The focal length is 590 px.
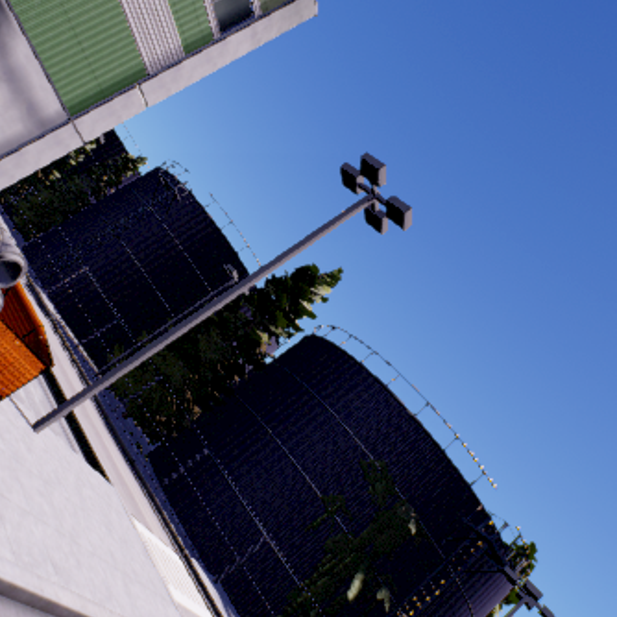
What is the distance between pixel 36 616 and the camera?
7.91 m

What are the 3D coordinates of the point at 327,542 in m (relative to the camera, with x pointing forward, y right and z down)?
(28.98, 0.74, 10.63)

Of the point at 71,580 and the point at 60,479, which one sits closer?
the point at 71,580

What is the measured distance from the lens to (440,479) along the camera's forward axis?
3054cm

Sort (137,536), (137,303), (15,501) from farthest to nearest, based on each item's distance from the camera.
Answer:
(137,303) > (137,536) > (15,501)

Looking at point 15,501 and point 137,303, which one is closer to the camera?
point 15,501

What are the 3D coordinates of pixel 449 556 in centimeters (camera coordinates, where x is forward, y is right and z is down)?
(3007, 651, 1153)

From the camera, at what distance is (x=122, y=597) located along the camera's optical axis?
11479mm

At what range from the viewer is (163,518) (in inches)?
967

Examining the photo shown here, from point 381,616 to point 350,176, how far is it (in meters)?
22.3

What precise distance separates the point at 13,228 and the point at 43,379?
30.9 meters

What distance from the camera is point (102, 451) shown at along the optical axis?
21.5 m

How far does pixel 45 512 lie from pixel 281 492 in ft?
67.8

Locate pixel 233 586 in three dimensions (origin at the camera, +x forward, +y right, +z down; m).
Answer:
(28.05, -3.52, 12.32)

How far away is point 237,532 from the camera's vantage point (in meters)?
29.0

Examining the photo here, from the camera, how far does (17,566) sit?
25.0 ft

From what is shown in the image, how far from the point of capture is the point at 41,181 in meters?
49.3

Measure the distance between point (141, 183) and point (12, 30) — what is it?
29.8m

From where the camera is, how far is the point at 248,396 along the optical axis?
34.9 metres

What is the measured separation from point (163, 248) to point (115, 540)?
2936cm

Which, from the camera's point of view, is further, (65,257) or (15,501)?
(65,257)

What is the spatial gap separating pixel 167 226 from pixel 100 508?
97.5ft

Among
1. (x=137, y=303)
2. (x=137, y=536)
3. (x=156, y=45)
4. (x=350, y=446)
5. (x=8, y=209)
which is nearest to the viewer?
(x=137, y=536)
